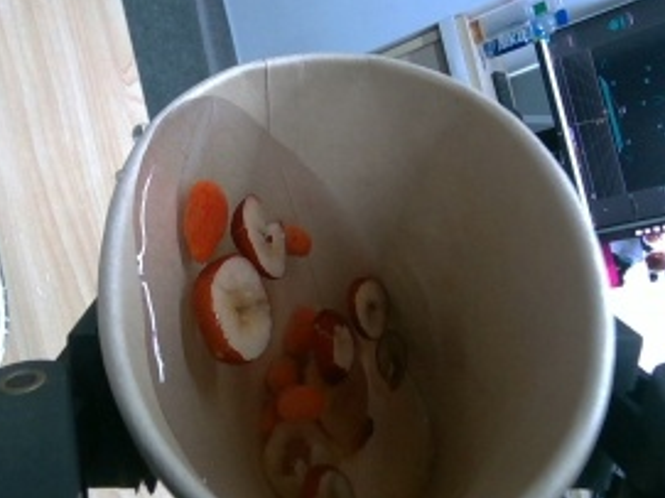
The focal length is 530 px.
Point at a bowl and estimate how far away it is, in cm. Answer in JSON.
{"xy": [381, 155], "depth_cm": 11.0}
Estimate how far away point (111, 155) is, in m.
0.442
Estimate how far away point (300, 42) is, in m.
1.556
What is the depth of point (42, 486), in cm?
5.2
